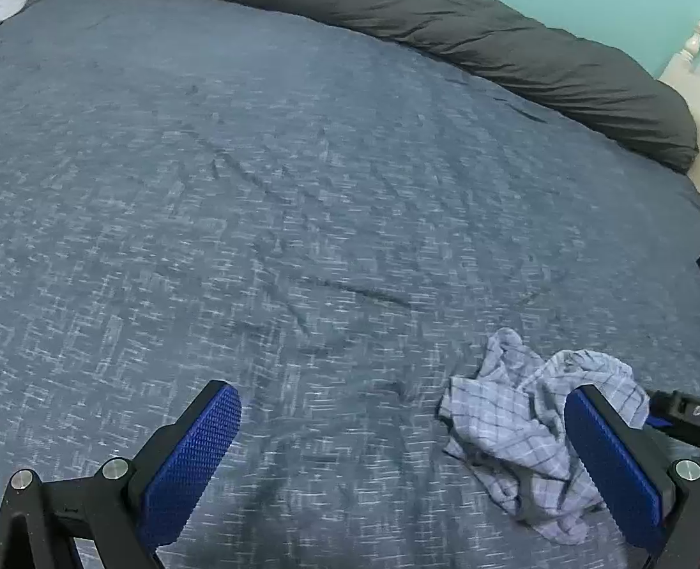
Query: please estimate depth for the rolled dark grey duvet at <401, 5>
Result: 684 mm.
Query: Quick sanity check: pixel <280, 352> more than 100 mm out from the camera? (yes/no)
Result: Yes.
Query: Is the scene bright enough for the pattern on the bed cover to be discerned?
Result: Yes, adequately lit
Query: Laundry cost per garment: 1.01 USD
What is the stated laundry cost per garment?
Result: The stated laundry cost per garment is 1.01 USD.
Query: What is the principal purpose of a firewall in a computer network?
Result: A firewall monitors and filters network traffic in order to block unauthorised access.
Query: If you stretched a string from pixel <405, 358> straight to pixel <646, 370>, how long would it be?
Result: 311 mm.
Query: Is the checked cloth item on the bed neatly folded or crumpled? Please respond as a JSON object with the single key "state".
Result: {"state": "crumpled"}
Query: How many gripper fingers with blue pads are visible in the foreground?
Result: Two fingers
